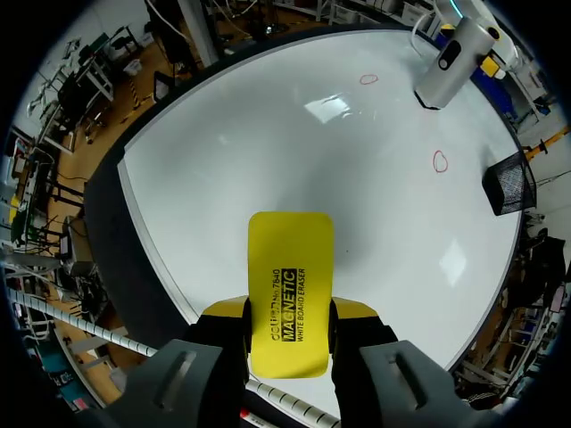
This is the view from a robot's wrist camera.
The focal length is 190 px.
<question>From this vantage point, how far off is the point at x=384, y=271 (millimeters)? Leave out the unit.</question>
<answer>166</answer>
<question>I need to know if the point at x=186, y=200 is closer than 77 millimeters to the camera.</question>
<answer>nope</answer>
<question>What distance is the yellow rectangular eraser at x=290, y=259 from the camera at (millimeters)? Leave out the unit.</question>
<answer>94</answer>
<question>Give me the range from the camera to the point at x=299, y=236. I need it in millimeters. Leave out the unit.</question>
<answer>97</answer>
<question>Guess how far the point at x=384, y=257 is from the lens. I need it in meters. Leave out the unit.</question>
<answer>0.17</answer>
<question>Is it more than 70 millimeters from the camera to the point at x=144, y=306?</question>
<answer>yep</answer>
